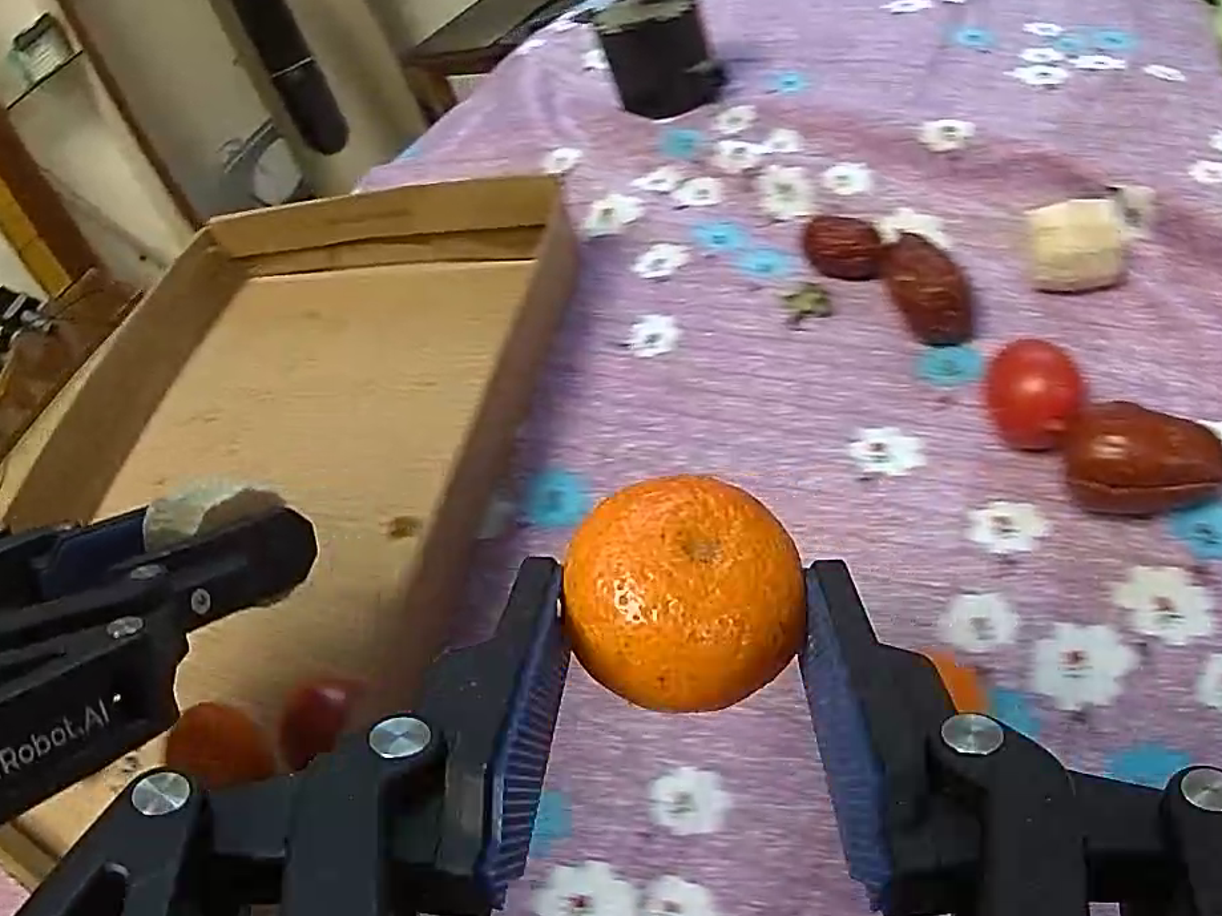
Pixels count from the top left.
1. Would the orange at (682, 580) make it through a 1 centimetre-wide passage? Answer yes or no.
no
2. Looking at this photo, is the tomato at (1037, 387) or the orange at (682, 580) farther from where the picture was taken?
My answer is the tomato.
